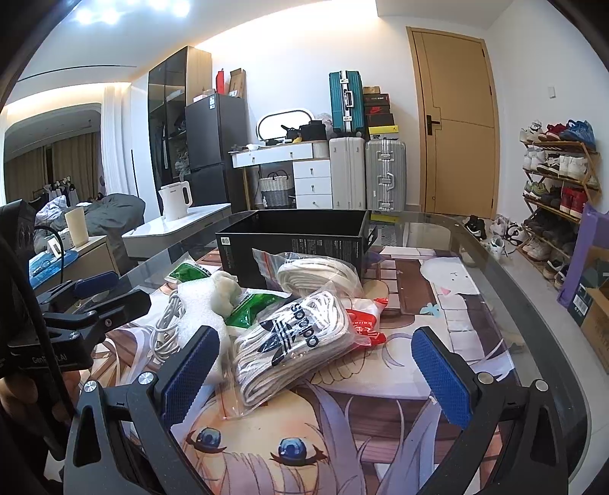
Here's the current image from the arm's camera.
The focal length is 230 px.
Operator: If I'm looking through this camera, how far away is the surface at (369, 111)? Tell me briefly.
Robot: Approximately 170.4 centimeters.
Operator: Judging by depth only, is the surface at (496, 329) nearer to the viewer than the surface at (220, 452)? Yes or no?
Robot: No.
Operator: Farther one, the surface at (317, 184) or the surface at (329, 238)? Tell me briefly.
Robot: Farther: the surface at (317, 184)
Operator: camera to the surface at (260, 393) distance pls
Tell me briefly.
Robot: The camera is 14.1 centimeters from the surface at (260, 393).
Operator: From the camera, how far is the surface at (325, 83)? Tell me briefly.
Robot: The camera is 190.2 centimeters from the surface at (325, 83).
